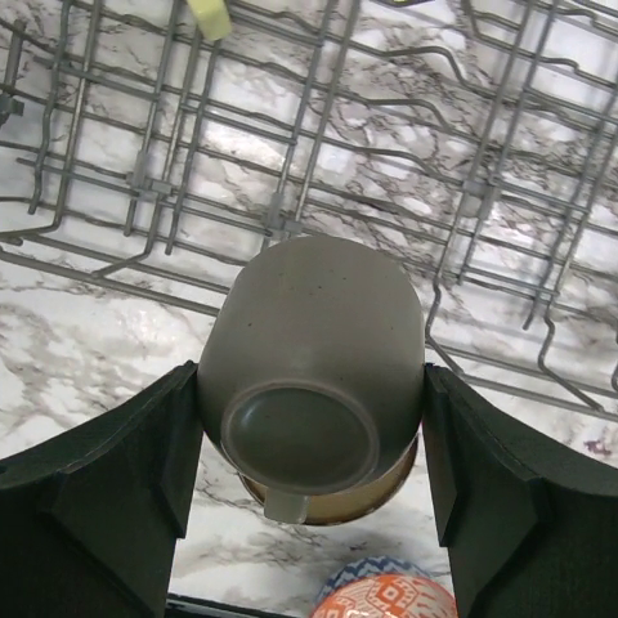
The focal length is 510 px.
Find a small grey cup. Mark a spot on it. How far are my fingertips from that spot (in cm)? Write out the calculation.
Where the fingertips would meet: at (313, 379), depth ≈ 14.9 cm
Small grey cup: at (313, 362), depth ≈ 11.5 cm
Forward = object depth − fingertip depth = 11.5 − 14.9 = -3.4 cm
Right of the fingertips ≈ 0.2 cm
Down from the fingertips ≈ -0.8 cm
Distance = √(forward² + right² + down²) = √((-3.4)² + 0.2² + (-0.8)²) = 3.5 cm
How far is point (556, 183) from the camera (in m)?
0.339
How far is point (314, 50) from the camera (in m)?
0.297
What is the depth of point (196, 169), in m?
0.314
